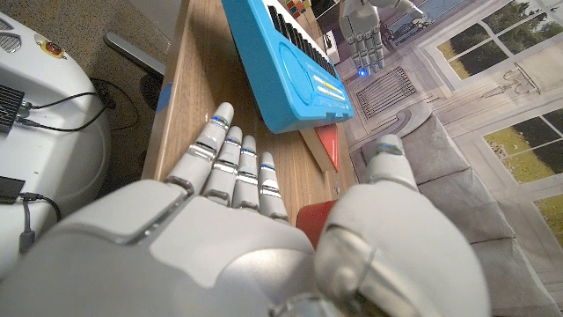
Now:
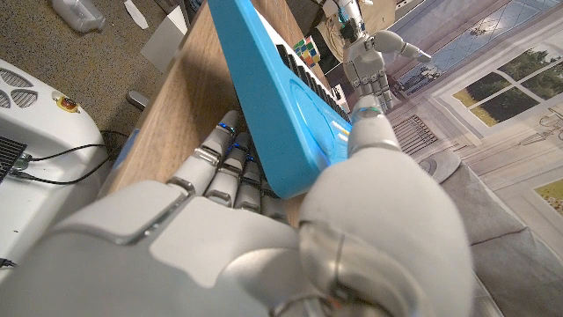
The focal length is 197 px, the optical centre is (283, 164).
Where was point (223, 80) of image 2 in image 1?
[222, 34]
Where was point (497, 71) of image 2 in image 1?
[481, 23]
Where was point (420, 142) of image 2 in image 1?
[400, 93]
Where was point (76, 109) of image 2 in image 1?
[62, 55]
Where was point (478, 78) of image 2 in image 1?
[463, 30]
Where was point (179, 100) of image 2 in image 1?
[193, 58]
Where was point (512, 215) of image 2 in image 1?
[462, 157]
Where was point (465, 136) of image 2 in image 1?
[440, 88]
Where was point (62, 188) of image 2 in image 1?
[68, 135]
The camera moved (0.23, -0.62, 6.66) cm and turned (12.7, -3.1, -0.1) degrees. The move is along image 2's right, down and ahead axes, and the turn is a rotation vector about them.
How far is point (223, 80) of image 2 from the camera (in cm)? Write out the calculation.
In image 1: (222, 34)
Lens distortion: small, but non-square pixels can throw off triangulation
Depth ≈ 21.3 cm
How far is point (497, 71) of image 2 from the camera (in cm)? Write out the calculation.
In image 1: (481, 23)
Lens distortion: small, but non-square pixels can throw off triangulation
Depth ≈ 67.0 cm
